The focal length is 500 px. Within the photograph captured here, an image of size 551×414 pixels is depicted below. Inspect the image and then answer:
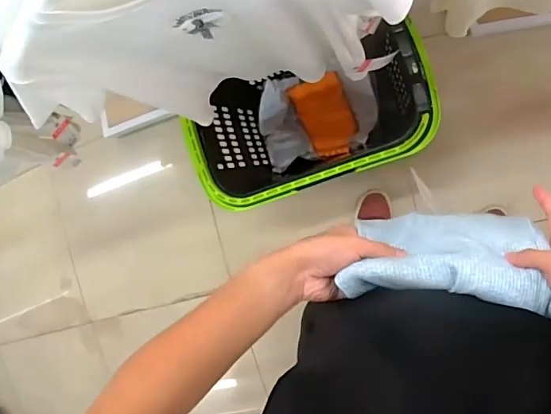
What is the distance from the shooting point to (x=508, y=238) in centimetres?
47.8

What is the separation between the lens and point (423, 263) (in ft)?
1.473

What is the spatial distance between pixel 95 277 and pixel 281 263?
4.791 feet

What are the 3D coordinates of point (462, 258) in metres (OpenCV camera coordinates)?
(0.176, 0.047, 0.441)

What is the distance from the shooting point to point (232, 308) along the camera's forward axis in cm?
44.8

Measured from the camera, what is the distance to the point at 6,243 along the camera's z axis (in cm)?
185.1

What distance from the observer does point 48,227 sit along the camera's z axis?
70.08 inches

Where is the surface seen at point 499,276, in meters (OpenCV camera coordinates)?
(0.211, 0.065, 0.431)

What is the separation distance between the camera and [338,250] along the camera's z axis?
478 millimetres

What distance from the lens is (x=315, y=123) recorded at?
1.367 meters

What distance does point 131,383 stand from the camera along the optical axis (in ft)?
1.265

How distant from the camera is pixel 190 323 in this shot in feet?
1.437

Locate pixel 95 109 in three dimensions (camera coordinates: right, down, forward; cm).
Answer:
(-25.0, -13.4, 63.4)
